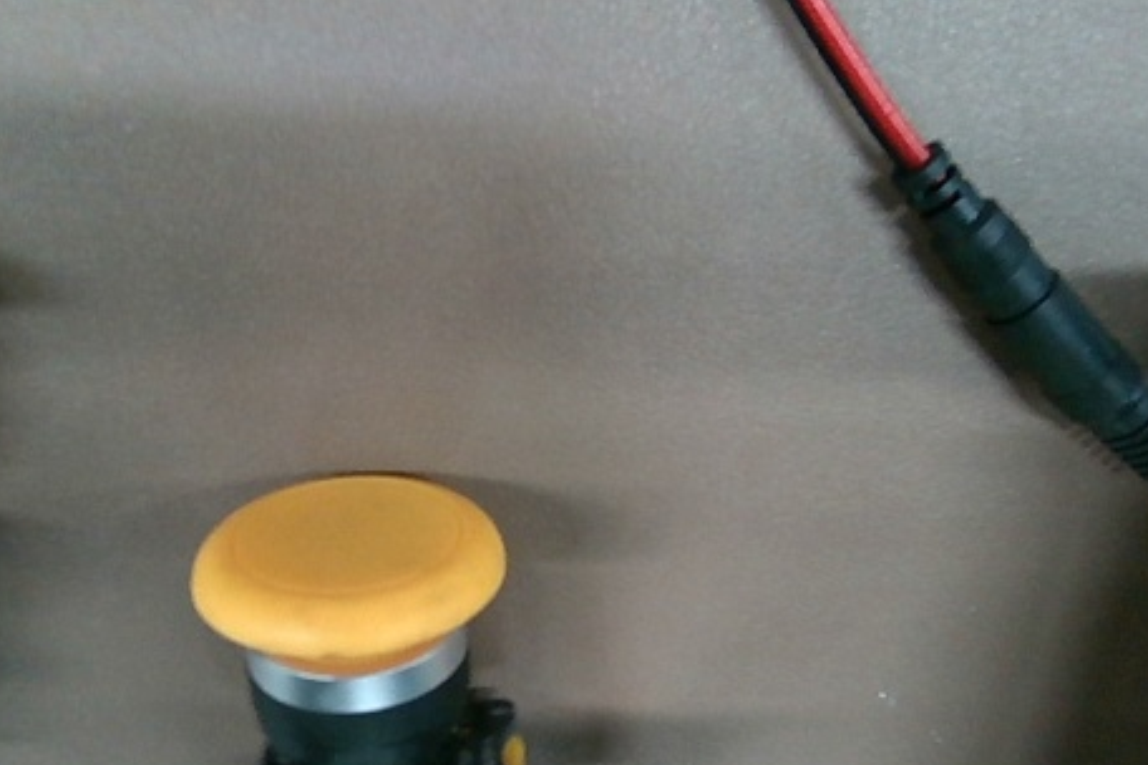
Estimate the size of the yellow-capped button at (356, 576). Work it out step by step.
Actual span ≈ 3.7 cm
Edges: (192, 576), (502, 576)
Apparent span = 502 - 192 = 310 px
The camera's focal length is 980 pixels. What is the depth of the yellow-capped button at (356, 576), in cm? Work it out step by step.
Depth = focal length * actual span / apparent span = 980 * 3.7 / 310 = 11.7 cm
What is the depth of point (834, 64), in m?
0.116
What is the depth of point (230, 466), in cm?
13.7
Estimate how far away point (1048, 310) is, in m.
0.124
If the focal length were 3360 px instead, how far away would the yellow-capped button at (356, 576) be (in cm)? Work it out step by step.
Depth = focal length * actual span / apparent span = 3360 * 3.7 / 310 = 40.1 cm
